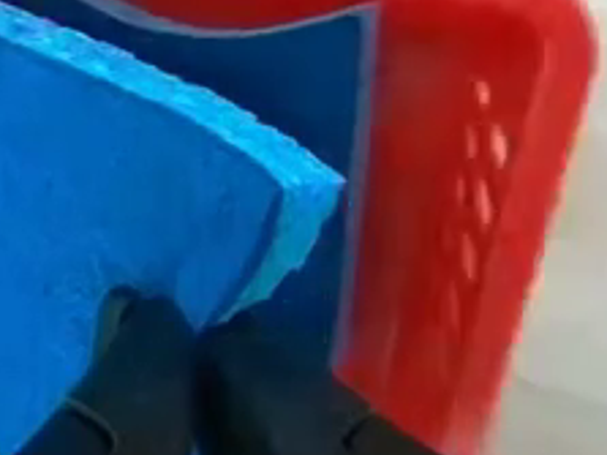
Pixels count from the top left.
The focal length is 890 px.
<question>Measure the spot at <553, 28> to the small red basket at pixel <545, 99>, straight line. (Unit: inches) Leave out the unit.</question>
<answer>0.3</answer>
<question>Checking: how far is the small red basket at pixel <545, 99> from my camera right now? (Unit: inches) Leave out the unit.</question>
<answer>3.5</answer>
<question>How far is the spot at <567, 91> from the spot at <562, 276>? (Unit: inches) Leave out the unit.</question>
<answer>2.8</answer>
